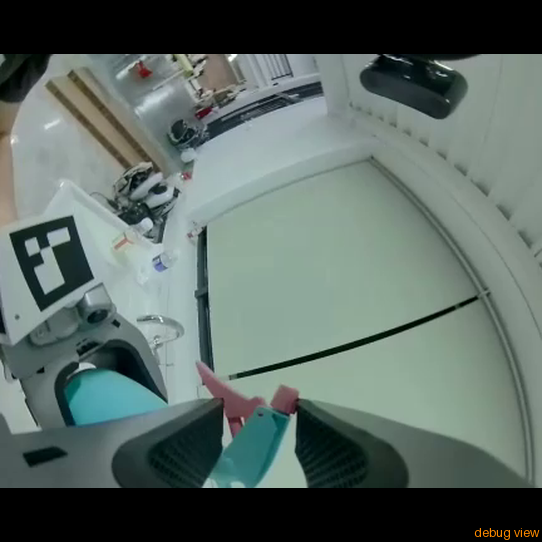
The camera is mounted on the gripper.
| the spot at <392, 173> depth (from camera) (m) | 1.75 |
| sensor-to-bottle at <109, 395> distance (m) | 0.10 |
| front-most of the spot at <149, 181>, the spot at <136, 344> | spot at <136, 344> |
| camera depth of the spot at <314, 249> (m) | 1.57 |
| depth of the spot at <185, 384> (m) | 1.17 |
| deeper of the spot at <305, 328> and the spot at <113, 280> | spot at <305, 328> |
